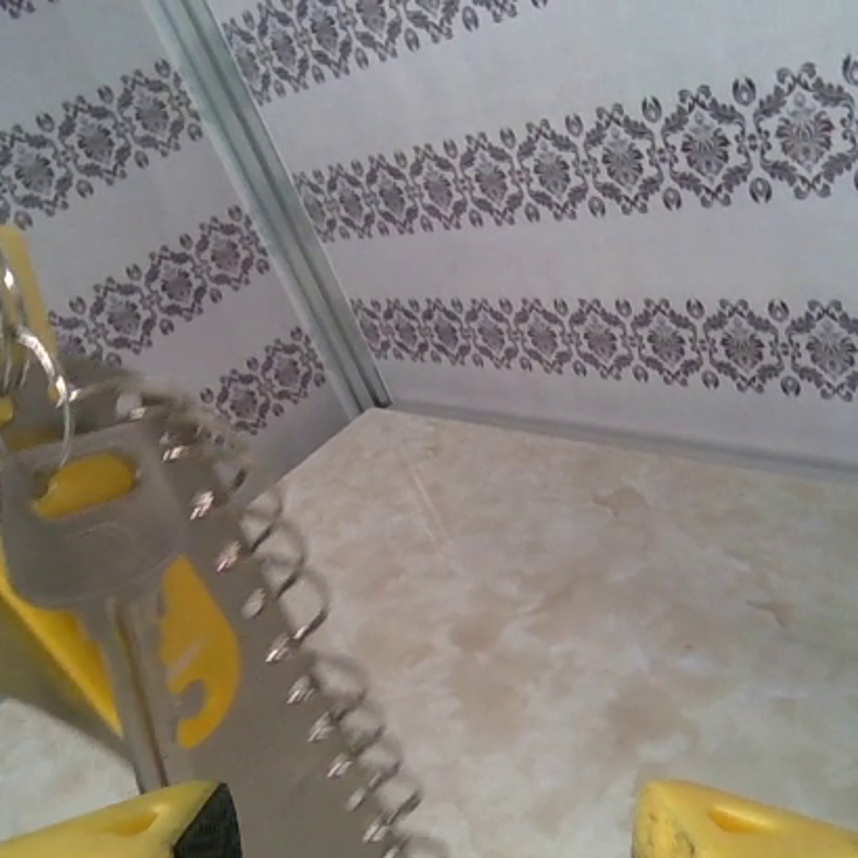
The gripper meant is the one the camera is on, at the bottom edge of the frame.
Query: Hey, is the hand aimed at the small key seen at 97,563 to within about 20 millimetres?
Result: No
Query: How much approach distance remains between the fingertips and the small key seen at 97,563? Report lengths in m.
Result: 0.024 metres
